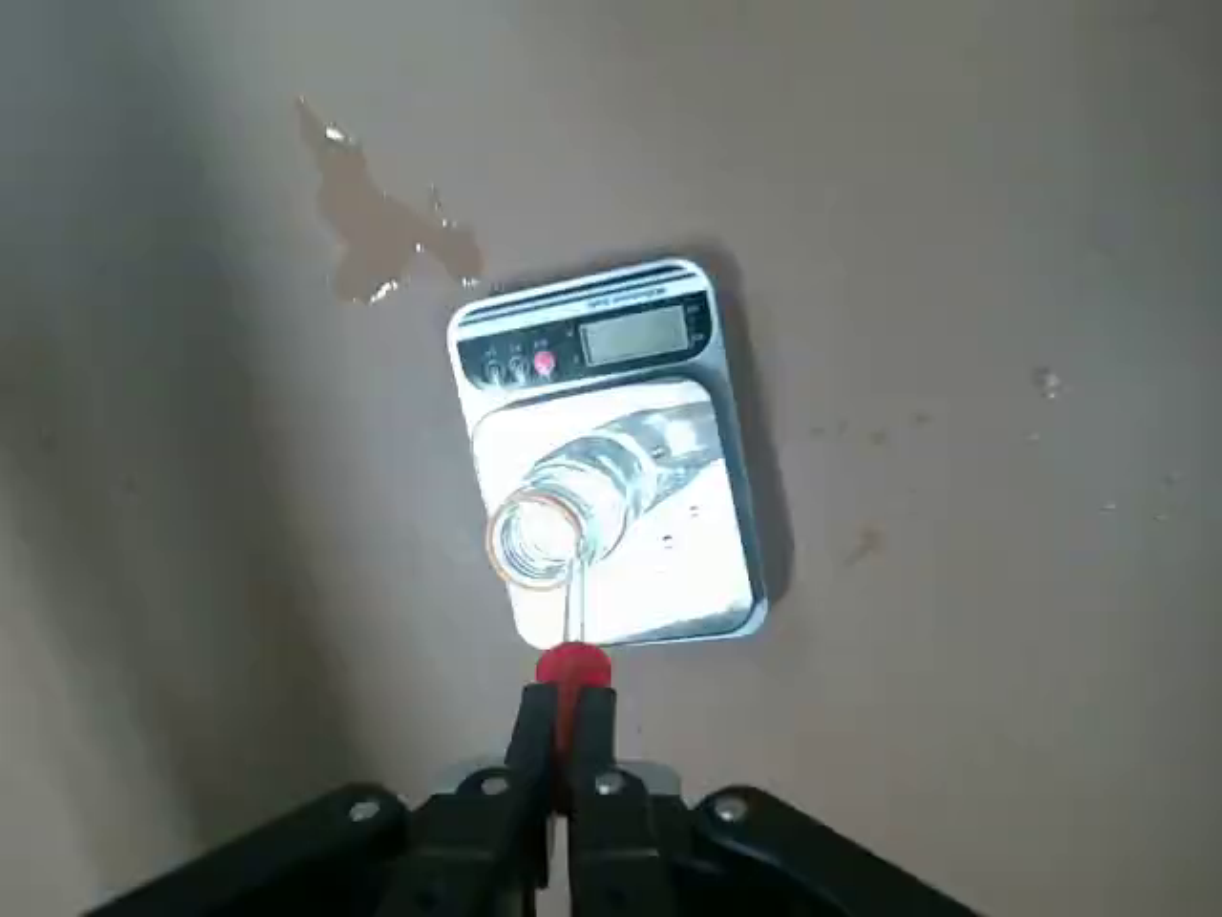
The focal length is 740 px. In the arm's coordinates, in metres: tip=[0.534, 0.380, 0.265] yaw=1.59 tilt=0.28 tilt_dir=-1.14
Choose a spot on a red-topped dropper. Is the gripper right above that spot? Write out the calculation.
Red-topped dropper: pixel (568, 669)
Spot straight below the gripper: (713, 469)
Error right in the image ≈ -0.003 m
Error up in the image ≈ 0.007 m, after correcting for the viewing angle (in raw pixels, the point is below the landing spot)
Image right, in the arm's axes = (cos(yaw), sin(yaw)) = (cos(1.59), sin(1.59)) = (-0.019, 1.000)
Image up, in the arm's axes = (-sin(yaw), cos(yaw)) = (-1.000, -0.019)
Move = error right × image right + error up × image up = -0.003 × (-0.019, 1.000) + 0.007 × (-1.000, -0.019) = (-0.007, -0.003) m
Goal = tip + move = (0.534, 0.380) + (-0.007, -0.003) = (0.527, 0.377) m
Length of the move = √((-0.007)² + (-0.003)²) = 0.008 m
Lined up (within 0.02 m)? 0.008 < 0.02, so yes
